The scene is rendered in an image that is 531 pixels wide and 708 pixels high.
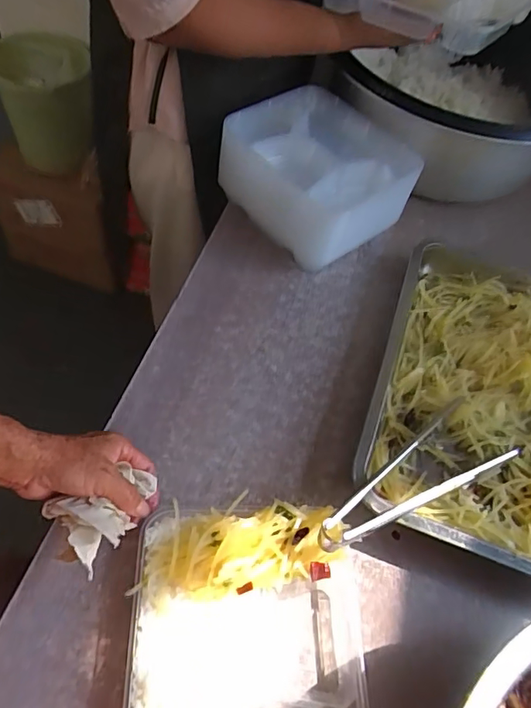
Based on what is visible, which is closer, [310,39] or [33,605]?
[33,605]

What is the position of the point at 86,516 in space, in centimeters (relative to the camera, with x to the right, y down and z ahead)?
(-13.8, 12.5, 39.0)

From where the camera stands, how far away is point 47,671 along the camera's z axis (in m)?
0.396

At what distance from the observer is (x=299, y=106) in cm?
64.2

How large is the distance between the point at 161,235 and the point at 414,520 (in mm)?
613

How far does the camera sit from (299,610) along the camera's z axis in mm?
440

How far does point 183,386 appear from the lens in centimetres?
54.5

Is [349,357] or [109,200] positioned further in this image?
[109,200]

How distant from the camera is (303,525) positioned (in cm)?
44.4

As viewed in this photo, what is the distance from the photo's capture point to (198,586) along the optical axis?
40.5 centimetres

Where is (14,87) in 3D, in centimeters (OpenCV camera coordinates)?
(-57.6, -61.0, 116.1)

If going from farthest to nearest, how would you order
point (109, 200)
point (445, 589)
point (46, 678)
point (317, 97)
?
point (109, 200) > point (317, 97) > point (445, 589) > point (46, 678)

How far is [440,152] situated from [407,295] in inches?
7.15

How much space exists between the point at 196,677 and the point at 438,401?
34.7cm

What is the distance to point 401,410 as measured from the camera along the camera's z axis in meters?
0.543

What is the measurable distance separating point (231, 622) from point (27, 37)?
131.8 cm

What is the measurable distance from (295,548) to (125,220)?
105.6cm

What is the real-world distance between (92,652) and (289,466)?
9.14 inches

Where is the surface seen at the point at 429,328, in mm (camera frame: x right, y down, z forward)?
(196, -31, 602)

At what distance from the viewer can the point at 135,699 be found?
1.214 ft

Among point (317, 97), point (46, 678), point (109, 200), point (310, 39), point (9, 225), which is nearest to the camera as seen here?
point (46, 678)

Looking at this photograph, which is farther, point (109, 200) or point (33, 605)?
point (109, 200)

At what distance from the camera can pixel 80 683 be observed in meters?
0.396
